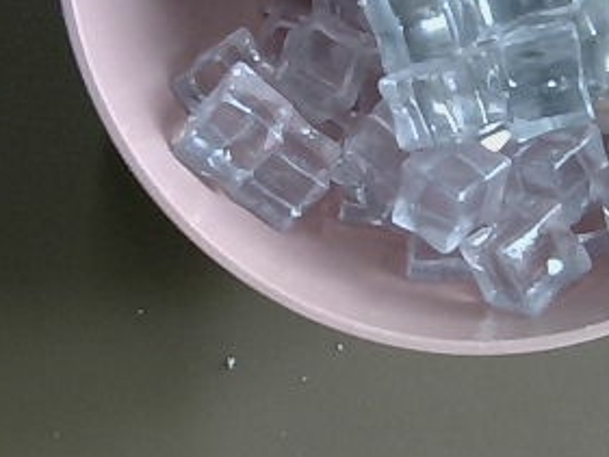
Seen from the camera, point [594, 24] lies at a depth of 0.238 meters.
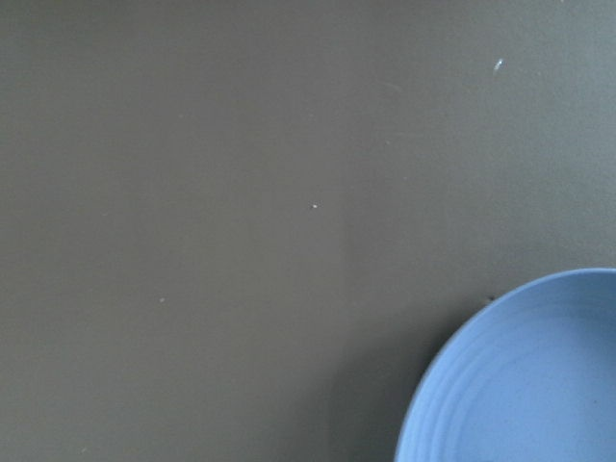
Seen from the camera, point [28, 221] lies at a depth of 0.233 meters.
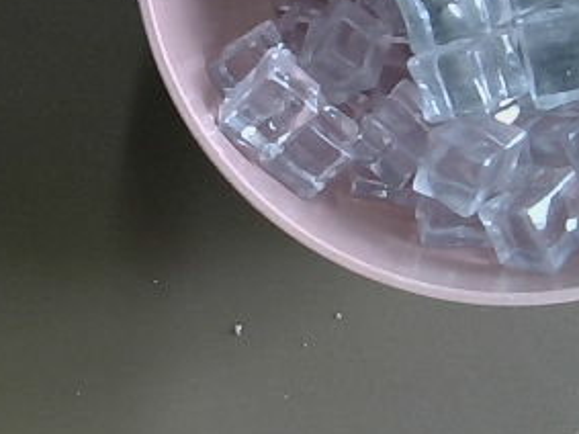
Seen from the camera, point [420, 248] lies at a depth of 0.294 meters.
